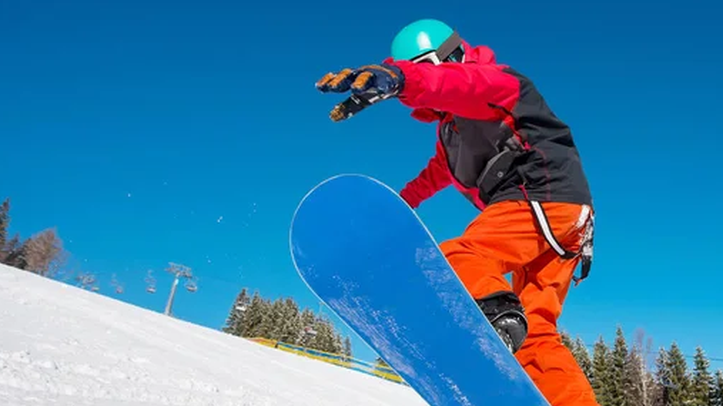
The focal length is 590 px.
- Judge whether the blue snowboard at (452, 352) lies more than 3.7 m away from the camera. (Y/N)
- N.
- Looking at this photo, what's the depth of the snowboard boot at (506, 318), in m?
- About 1.777 m.
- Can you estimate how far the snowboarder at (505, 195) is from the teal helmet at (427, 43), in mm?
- About 626 mm.
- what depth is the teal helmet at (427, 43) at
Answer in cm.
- About 212.7 cm.
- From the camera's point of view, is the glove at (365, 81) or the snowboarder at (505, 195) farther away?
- The snowboarder.
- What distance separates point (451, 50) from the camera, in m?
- About 2.112 m.
